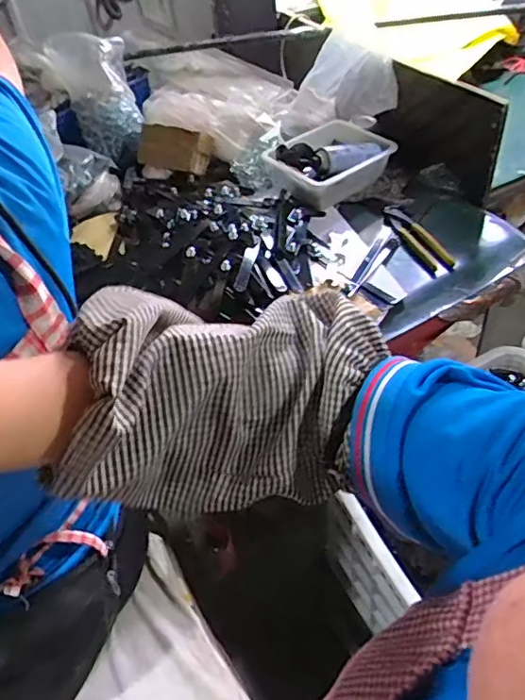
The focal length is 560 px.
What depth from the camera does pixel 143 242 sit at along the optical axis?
107.0 centimetres

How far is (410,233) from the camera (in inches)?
42.81

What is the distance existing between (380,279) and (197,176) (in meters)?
0.506

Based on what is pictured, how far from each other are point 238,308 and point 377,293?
0.782 ft

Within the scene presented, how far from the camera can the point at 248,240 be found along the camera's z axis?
1.033 m

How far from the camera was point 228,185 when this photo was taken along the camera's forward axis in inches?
47.23

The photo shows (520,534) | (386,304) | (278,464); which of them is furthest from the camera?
(386,304)

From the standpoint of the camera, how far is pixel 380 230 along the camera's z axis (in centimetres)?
110.6

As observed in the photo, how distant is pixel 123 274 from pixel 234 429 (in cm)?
76.1

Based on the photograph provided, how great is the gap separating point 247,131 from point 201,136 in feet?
0.344

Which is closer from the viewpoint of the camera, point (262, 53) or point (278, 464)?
point (278, 464)

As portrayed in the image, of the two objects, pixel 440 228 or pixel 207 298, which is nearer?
pixel 207 298

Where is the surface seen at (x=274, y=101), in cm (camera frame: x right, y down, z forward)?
(2.9, -61.6, 139.3)

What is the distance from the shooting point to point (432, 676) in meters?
0.256

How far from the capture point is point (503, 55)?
2172 millimetres

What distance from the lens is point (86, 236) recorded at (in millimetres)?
1147

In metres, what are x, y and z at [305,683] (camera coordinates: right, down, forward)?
(0.094, 0.734, 1.236)

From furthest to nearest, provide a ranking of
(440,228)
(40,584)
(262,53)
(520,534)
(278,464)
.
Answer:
(262,53) → (440,228) → (40,584) → (278,464) → (520,534)

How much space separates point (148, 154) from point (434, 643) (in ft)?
3.819

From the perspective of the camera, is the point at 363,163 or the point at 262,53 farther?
the point at 262,53

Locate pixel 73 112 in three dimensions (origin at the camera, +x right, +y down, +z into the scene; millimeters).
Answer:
(-417, -523, 1238)

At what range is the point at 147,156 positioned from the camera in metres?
1.231

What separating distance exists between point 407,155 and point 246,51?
518mm
